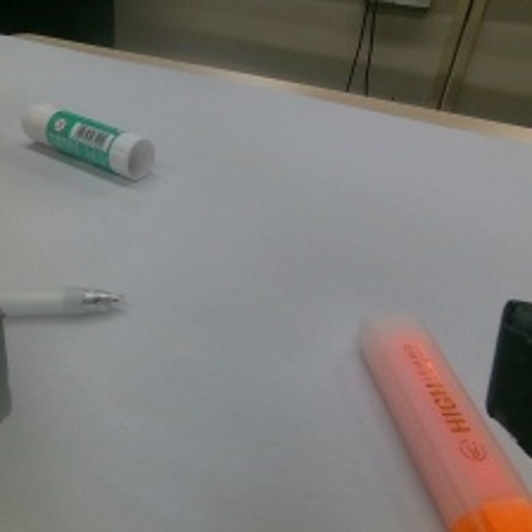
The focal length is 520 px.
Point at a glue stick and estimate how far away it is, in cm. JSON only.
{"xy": [67, 131], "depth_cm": 31.5}
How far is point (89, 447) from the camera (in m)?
0.161
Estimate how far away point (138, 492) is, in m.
0.149
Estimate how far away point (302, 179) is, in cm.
31.3
